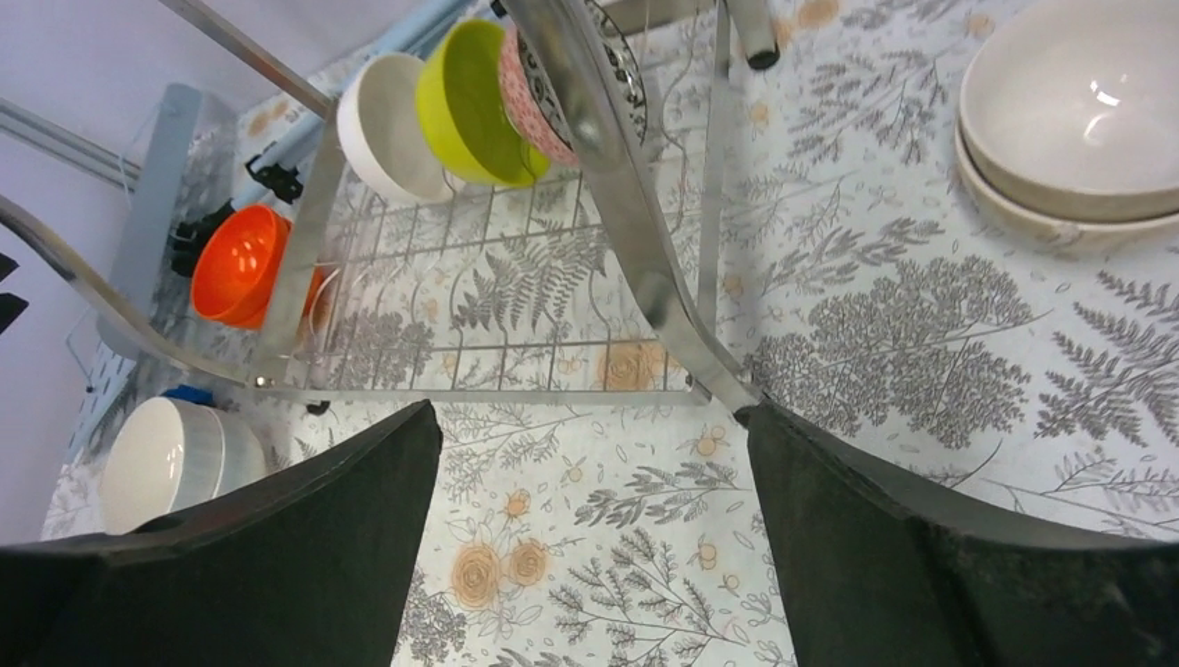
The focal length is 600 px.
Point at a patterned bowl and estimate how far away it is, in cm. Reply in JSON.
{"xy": [530, 100], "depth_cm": 34.0}
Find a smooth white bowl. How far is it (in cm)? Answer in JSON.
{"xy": [1078, 236], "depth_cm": 25.8}
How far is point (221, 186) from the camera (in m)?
0.752
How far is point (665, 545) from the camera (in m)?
0.350
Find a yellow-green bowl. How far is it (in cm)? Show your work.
Pixel: (480, 149)
Edges: (447, 36), (498, 184)
Size in pixels = sqrt((498 - 447)^2 + (184 - 36)^2) = 157 px
True size ≈ 9.6 cm
Depth = focal length * true size / size in pixels = 600 * 9.6 / 157 = 36.7 cm
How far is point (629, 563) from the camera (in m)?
0.356
